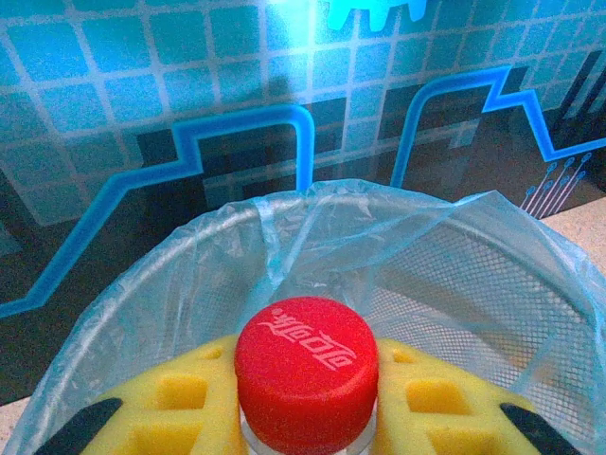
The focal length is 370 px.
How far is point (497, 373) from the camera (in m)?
0.240
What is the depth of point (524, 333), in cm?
21.4
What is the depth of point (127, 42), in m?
0.226
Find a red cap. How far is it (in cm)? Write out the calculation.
Pixel: (306, 353)
Edges: (237, 375), (377, 375)
Span in pixels = 377 − 237 = 140 px
Physical span ≈ 2.8 cm
Distance = focal length × physical span / span in pixels = 370 × 2.8 / 140 = 7.4 cm
